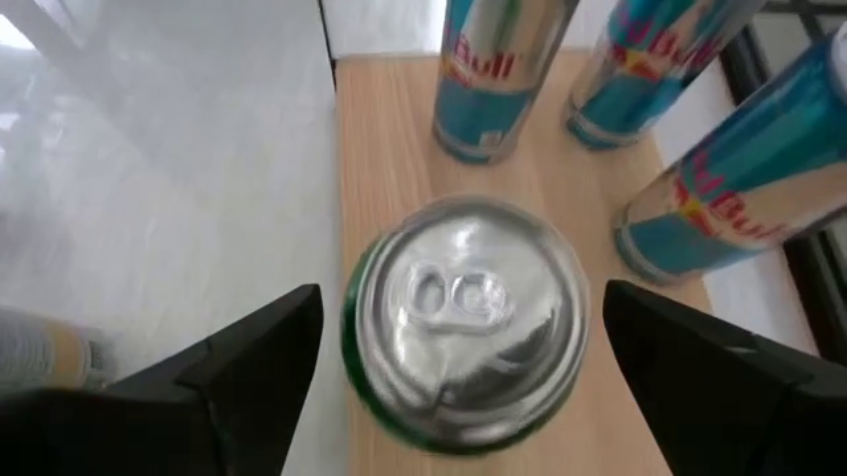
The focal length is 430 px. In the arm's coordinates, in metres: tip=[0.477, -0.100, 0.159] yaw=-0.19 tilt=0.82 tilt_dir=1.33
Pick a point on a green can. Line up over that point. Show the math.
Green can: at (463, 317)
Going straight down, the gripper lands at: (464, 311)
Offset right in the image ~ -0.002 m
Offset up in the image ~ -0.005 m
Image right, in the arm's axes = (cos(yaw), sin(yaw)) = (cos(-0.19), sin(-0.19)) = (0.982, -0.189)
Image up, in the arm's axes = (-sin(yaw), cos(yaw)) = (0.189, 0.982)
Move = offset right * image right + offset up * image up = -0.002 * (0.982, -0.189) + (-0.005) * (0.189, 0.982) = (-0.003, -0.005) m
Goal = tip + move = (0.477, -0.100) + (-0.003, -0.005) = (0.474, -0.105) m
Length of the move = sqrt((-0.003)**2 + (-0.005)**2) = 0.006 m
Lined up before the move (within 0.02 m)? 0.006 < 0.02, so yes
